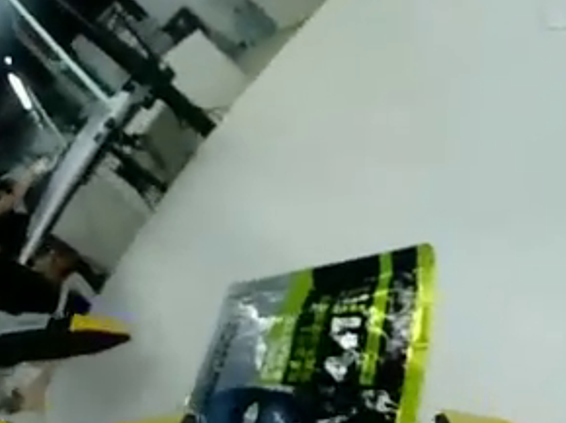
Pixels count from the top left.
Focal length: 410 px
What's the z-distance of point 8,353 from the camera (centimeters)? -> The distance from the camera to point 8,353 is 26.3 cm.
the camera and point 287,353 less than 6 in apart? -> No
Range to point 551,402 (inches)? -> Point 551,402 lies at roughly 4.4 in from the camera.
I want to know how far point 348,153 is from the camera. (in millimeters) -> In this image, the depth of point 348,153 is roughly 304 mm.
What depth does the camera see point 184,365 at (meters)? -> The range from the camera to point 184,365 is 0.286 m.
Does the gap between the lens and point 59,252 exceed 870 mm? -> Yes
